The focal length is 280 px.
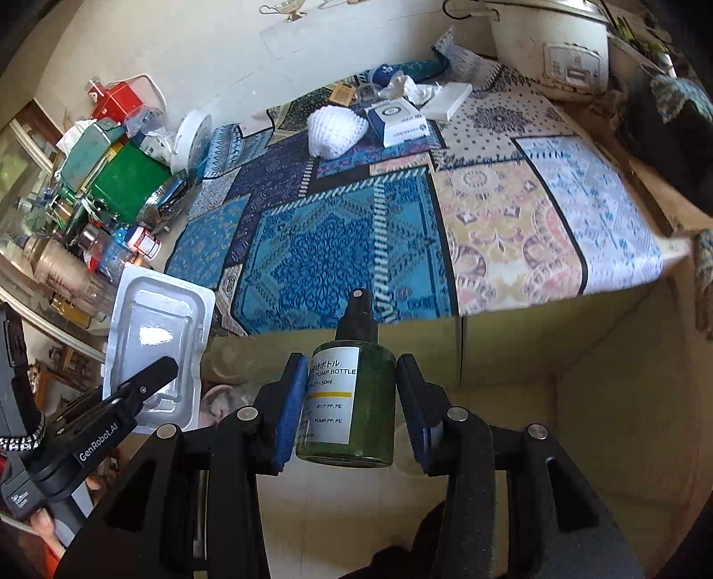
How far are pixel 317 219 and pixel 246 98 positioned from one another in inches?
19.78

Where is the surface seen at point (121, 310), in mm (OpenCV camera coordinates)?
(-145, 10, 130)

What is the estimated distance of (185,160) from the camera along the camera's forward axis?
506 mm

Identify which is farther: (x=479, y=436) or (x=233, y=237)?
(x=233, y=237)

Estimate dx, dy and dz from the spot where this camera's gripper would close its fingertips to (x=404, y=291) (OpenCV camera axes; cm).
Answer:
(4.8, -3.9, 10.9)

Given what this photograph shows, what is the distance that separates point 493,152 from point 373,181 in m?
0.163

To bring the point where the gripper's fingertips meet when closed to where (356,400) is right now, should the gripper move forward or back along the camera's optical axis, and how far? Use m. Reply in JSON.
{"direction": "back", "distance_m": 0.031}

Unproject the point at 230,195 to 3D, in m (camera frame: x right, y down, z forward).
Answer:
(-0.230, -0.192, 0.474)

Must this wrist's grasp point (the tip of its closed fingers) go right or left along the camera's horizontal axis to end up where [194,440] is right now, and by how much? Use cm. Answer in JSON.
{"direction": "left", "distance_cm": 5.1}

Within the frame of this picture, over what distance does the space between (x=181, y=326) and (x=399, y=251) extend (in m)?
0.201

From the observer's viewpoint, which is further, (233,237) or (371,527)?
(371,527)

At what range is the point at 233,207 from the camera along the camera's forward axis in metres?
0.442

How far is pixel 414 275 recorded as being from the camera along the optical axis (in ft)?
0.787

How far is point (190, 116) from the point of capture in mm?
466

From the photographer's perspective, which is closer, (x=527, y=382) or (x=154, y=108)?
(x=154, y=108)

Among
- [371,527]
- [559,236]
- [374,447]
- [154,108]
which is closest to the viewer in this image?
[374,447]

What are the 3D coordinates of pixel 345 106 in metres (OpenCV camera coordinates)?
(-0.006, -0.349, 0.423)

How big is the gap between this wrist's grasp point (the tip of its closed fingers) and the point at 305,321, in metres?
0.167

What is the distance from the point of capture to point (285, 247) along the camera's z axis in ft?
1.073

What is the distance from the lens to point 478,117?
0.324 m

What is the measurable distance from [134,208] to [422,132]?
0.655 metres

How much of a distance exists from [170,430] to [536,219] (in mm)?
306

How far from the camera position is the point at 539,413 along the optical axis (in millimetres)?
676

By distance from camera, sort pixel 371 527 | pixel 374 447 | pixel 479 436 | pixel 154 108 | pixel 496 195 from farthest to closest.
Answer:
pixel 371 527
pixel 154 108
pixel 496 195
pixel 374 447
pixel 479 436

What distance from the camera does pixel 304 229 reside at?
33.0 cm

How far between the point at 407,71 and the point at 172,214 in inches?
23.10

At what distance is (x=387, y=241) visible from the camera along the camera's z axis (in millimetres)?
270
